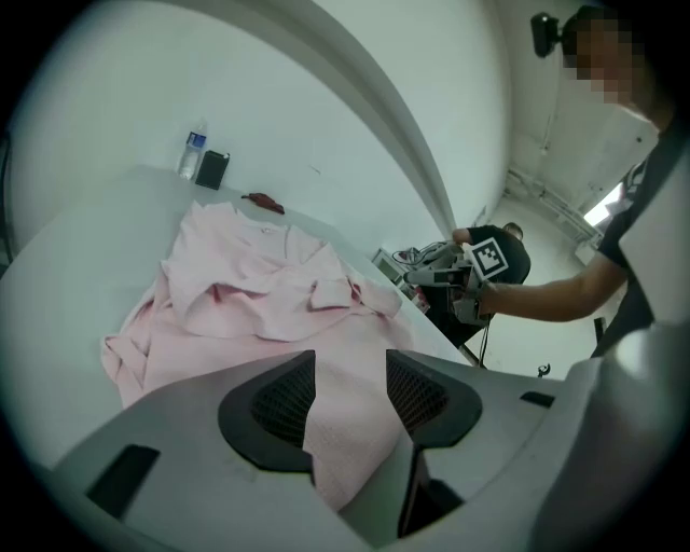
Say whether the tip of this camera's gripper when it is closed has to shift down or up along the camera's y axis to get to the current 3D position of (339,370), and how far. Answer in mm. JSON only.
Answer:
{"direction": "down", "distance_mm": 73}

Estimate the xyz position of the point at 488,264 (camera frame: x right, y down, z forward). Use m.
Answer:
(0.254, -0.018, 0.239)

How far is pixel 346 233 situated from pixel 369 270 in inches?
19.36

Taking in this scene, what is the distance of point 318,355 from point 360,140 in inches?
36.69

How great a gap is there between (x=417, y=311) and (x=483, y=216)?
291.1 centimetres

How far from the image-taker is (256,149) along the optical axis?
0.49 metres

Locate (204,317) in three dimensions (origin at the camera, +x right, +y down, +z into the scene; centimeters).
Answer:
(-16.0, 4.8, 14.5)

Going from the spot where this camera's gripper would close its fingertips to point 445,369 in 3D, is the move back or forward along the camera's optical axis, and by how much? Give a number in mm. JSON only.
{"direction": "back", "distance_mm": 50}

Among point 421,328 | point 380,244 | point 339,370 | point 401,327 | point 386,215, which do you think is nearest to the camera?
point 339,370

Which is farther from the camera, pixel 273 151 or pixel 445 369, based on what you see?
pixel 273 151

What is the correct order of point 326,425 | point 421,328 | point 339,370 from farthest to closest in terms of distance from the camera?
point 421,328 > point 339,370 > point 326,425

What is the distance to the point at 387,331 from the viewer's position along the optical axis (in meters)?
0.34

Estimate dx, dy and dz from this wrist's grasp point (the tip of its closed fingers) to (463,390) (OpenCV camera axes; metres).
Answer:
(0.034, -0.011, -0.065)

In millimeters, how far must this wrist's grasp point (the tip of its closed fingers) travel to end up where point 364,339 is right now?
181

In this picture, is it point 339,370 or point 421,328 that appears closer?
point 339,370

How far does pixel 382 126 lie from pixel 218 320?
1.04m

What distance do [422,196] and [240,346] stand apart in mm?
1528

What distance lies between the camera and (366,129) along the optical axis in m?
0.66

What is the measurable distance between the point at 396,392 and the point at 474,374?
0.05 metres

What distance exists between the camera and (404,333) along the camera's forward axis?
0.37 meters

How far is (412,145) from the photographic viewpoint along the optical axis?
2.675 ft

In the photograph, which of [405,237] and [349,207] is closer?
[349,207]

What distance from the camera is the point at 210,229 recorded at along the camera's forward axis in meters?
0.26

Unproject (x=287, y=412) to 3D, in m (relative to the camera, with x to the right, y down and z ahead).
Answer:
(-0.030, 0.068, 0.063)

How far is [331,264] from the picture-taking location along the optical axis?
0.46m

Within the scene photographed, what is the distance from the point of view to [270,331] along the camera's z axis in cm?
18.5

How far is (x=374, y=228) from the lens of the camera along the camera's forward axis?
1206 millimetres
